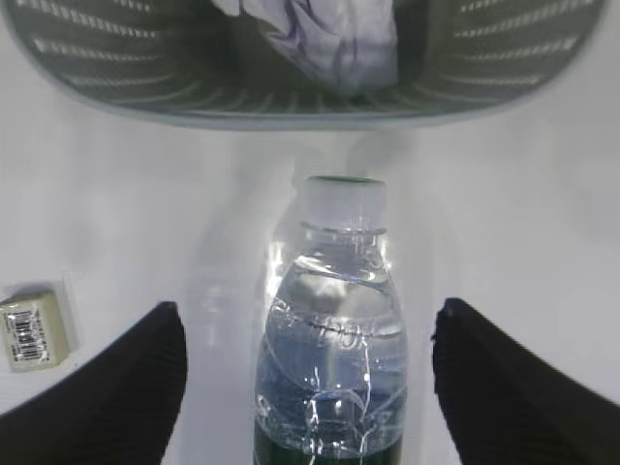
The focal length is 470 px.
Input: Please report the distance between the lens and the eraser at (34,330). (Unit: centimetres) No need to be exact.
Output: Roughly 21 centimetres
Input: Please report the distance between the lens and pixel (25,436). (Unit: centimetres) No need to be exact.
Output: Roughly 7 centimetres
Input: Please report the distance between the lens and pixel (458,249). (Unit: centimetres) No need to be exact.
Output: Roughly 22 centimetres
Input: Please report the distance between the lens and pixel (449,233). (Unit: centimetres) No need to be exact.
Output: Roughly 22 centimetres
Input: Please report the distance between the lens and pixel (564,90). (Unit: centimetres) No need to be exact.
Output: Roughly 21 centimetres
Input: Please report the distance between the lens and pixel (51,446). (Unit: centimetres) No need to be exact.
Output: Roughly 6 centimetres
